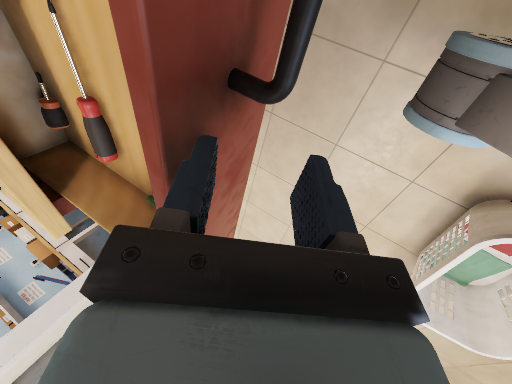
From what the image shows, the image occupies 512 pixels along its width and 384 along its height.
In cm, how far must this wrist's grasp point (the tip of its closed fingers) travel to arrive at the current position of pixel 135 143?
28.0

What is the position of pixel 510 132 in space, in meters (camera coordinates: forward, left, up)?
(0.253, -0.298, 0.070)

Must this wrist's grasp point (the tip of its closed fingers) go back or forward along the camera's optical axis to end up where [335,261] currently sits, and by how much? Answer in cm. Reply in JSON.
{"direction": "back", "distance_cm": 6.1}

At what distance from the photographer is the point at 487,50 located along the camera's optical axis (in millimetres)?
251

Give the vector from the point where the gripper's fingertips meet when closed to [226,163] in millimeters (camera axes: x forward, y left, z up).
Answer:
(53, 27, 11)

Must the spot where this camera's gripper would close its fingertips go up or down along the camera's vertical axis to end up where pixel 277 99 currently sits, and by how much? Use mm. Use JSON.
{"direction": "up", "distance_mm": 38}

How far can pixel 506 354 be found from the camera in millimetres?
786

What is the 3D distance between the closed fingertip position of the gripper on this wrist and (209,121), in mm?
42

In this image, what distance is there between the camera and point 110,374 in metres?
0.042

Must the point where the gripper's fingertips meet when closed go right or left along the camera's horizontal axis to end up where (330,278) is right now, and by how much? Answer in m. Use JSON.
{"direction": "right", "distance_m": 0.021}

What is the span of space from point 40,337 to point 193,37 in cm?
191.7

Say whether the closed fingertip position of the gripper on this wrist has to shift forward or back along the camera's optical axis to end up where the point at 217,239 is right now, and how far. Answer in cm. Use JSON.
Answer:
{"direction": "back", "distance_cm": 6.4}

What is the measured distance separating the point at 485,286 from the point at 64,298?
2.282 meters

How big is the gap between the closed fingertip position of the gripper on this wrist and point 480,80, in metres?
0.330

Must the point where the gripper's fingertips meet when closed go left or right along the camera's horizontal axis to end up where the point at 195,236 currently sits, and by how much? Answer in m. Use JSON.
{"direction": "left", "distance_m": 0.020}

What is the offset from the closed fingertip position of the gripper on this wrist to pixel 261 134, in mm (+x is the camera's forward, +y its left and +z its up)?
(979, -27, 282)

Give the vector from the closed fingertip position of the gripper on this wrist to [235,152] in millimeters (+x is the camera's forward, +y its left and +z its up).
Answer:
(58, 19, 22)

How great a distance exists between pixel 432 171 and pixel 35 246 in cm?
303.7

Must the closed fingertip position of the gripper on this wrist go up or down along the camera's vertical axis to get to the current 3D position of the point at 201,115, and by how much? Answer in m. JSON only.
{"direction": "up", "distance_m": 0.030}

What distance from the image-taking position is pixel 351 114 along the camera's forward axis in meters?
0.837
